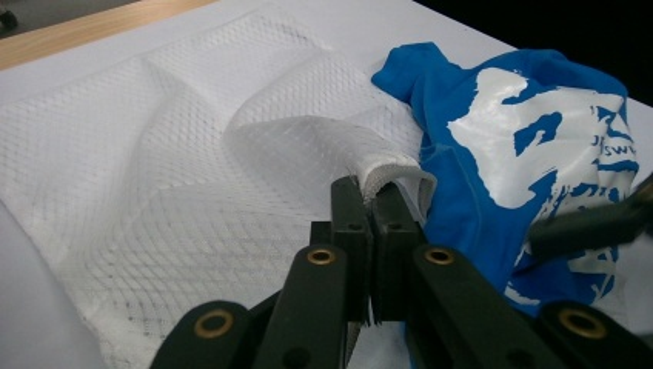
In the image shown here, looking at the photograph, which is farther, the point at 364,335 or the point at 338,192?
the point at 364,335

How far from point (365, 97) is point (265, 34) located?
0.13m

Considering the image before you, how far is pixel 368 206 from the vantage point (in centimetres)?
9.9

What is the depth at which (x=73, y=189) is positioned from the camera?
21.1 centimetres

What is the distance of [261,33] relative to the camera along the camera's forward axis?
33.2 centimetres

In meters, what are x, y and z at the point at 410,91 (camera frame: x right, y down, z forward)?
(0.068, -0.076, 0.272)

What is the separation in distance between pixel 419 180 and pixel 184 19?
328 mm

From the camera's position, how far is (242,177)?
0.733 feet

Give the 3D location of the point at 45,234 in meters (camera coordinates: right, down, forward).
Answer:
(-0.164, 0.029, 0.193)

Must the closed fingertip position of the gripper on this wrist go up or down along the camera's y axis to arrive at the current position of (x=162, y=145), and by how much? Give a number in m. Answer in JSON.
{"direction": "up", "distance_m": 0.035}

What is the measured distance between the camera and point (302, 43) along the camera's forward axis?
0.33 metres

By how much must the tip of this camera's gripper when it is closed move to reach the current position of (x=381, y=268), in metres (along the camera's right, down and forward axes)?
(0.003, 0.012, -0.035)

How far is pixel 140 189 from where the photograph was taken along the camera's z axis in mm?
211

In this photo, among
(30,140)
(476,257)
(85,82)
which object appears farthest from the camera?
(85,82)

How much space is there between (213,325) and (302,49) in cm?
30.2

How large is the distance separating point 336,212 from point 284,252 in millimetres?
113

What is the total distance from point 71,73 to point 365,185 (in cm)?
30.6

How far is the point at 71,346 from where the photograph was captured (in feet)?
0.52

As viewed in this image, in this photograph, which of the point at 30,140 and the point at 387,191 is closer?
the point at 387,191

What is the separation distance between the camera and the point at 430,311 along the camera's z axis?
62mm

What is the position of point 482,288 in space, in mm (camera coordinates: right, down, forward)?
(29, 19, 62)

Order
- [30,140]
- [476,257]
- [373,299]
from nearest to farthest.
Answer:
1. [373,299]
2. [476,257]
3. [30,140]

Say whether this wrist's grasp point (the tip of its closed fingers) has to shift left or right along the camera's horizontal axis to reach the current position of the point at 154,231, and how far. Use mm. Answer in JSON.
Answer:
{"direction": "left", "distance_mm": 109}

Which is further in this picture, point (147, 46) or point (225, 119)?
point (147, 46)

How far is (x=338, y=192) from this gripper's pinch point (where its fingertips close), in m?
0.01

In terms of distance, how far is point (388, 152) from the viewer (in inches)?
4.61
